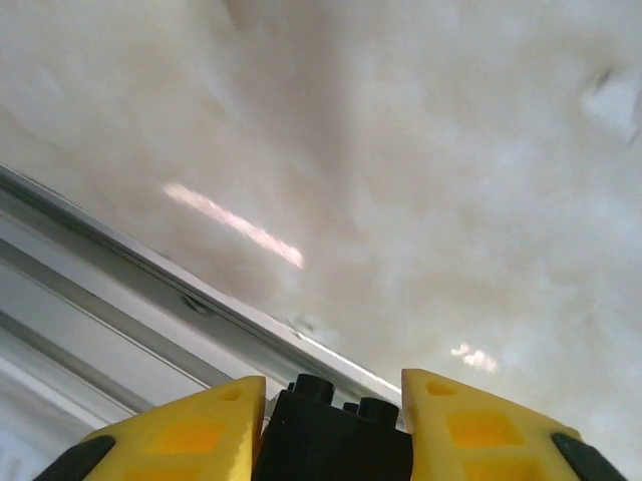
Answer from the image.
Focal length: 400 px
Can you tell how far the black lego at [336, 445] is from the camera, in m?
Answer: About 0.074 metres from the camera.
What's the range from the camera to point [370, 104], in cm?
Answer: 11.1 centimetres or so.
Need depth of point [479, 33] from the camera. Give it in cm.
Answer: It's about 10.2 centimetres away.
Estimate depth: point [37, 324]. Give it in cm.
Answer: Close to 15.5 centimetres.
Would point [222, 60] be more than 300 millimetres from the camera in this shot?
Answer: No
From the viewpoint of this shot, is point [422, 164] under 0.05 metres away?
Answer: No
